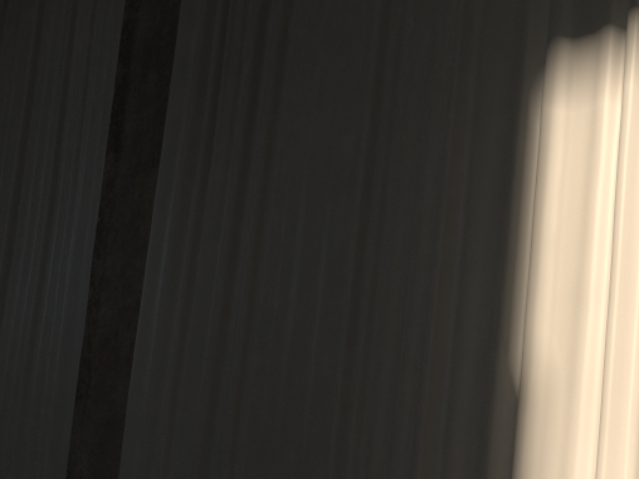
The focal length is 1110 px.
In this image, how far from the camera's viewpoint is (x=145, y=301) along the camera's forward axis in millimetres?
9508

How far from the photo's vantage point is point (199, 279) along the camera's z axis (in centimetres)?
897

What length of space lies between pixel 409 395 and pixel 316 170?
2030 millimetres

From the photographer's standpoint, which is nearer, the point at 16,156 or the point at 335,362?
the point at 335,362

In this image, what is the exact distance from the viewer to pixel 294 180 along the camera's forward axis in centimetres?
842

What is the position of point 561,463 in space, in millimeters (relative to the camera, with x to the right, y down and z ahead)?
(1339, 1228, 5956)

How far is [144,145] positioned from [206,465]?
3.39 metres

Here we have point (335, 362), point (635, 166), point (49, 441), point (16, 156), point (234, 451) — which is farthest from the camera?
point (16, 156)

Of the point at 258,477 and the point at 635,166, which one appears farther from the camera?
the point at 258,477

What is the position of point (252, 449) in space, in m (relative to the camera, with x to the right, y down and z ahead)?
(-0.50, 1.52, 8.03)

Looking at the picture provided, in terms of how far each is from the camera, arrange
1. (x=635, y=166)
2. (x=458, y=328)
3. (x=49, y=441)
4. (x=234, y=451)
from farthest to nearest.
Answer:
(x=49, y=441)
(x=234, y=451)
(x=458, y=328)
(x=635, y=166)

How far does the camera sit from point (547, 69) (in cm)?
678

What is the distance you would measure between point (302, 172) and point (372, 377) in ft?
5.99

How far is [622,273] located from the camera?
5958 millimetres

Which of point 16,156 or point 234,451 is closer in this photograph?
point 234,451

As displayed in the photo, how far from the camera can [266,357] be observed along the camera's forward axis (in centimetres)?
817

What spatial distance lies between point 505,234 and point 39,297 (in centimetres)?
571

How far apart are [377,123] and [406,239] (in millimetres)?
962

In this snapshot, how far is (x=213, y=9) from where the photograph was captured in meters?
9.93

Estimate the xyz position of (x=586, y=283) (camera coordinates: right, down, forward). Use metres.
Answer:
(1.50, 0.24, 6.16)

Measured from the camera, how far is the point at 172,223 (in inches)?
373

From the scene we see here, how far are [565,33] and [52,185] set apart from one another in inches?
239

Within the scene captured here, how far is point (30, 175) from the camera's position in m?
11.7
